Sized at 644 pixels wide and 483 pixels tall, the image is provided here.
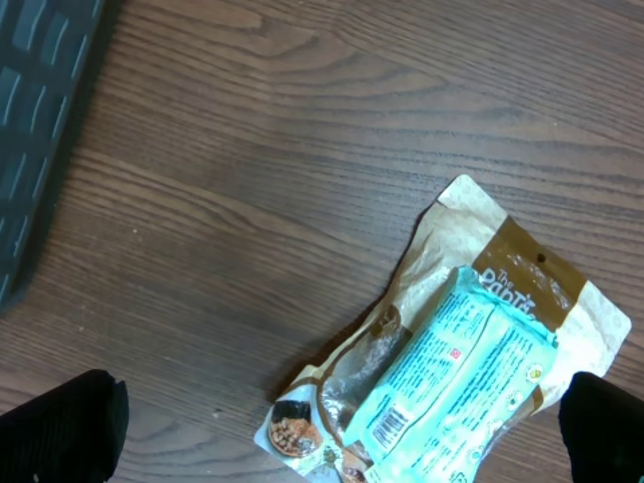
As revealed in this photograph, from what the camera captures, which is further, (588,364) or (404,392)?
(588,364)

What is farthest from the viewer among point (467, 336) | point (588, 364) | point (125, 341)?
point (125, 341)

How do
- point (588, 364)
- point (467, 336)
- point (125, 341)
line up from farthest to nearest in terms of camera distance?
point (125, 341), point (588, 364), point (467, 336)

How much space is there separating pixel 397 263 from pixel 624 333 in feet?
0.52

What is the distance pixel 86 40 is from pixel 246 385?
0.24 meters

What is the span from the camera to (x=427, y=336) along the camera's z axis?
10.07 inches

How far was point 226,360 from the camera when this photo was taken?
305 mm

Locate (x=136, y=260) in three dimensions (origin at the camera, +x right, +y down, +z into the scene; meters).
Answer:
(-0.128, 0.013, 0.301)

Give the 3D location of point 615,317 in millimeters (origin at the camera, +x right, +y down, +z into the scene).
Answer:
(198, 51, 288)

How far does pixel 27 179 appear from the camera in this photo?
0.790 ft

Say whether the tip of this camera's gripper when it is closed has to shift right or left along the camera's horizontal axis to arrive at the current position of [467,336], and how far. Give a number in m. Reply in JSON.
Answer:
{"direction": "right", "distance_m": 0.084}

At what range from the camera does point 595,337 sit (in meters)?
0.28

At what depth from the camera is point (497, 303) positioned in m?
0.26

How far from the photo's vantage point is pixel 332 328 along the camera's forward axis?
0.30 metres

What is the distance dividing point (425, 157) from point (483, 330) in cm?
12.0

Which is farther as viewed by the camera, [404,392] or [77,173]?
[77,173]

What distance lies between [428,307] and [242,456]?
171mm

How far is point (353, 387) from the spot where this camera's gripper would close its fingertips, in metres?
0.19

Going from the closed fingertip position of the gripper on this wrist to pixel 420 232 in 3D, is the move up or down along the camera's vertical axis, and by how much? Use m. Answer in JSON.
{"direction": "up", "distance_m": 0.040}

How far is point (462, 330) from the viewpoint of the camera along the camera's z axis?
0.25 meters

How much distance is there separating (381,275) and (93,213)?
0.20 m

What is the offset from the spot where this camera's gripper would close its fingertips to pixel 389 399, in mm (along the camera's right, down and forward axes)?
(39, 59, 161)

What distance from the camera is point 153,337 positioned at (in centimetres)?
30.5

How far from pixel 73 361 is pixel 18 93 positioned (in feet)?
0.61

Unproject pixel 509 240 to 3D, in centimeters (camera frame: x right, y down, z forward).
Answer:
(12.4, 0.0, 28.7)

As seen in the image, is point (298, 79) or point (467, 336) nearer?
point (467, 336)

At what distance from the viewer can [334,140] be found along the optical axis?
0.30 metres
